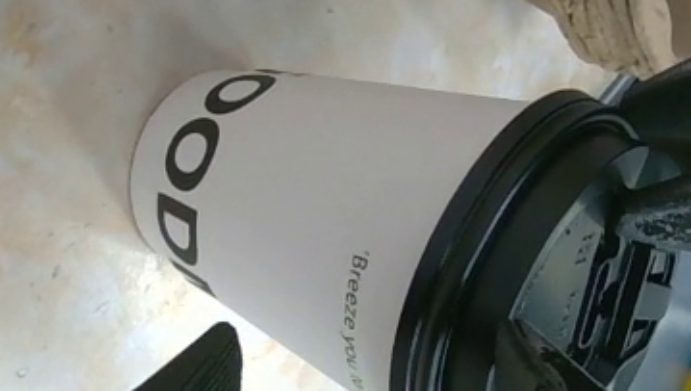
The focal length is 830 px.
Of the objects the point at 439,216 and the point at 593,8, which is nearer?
the point at 439,216

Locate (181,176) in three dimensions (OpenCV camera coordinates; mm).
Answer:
(-41, -5, 211)

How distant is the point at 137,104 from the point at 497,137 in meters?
0.108

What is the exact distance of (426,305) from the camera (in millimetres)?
152

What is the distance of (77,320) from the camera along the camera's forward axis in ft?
0.752

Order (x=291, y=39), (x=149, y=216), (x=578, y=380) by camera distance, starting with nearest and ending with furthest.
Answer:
1. (x=578, y=380)
2. (x=149, y=216)
3. (x=291, y=39)

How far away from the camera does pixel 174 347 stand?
0.261 meters

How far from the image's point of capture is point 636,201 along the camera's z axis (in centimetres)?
16.9

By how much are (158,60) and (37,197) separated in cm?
4.8

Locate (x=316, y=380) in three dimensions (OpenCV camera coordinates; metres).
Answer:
(-0.011, 0.072, 0.323)

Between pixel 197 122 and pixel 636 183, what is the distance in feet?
0.353

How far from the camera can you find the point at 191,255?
0.212m

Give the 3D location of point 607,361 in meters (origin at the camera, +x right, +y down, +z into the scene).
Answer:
(0.062, 0.039, 0.192)

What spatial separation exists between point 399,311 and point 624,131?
0.207ft

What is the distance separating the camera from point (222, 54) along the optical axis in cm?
24.3

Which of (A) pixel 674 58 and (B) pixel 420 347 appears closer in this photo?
(B) pixel 420 347

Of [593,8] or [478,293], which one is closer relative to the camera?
[478,293]

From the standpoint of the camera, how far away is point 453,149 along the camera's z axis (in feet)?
0.539

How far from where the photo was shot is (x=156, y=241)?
0.227m

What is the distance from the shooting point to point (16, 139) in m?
0.202

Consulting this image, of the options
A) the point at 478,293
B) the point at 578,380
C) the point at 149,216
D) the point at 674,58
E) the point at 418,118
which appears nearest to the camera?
the point at 578,380

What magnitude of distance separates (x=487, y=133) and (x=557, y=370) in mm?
61

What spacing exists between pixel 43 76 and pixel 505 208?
0.117 metres
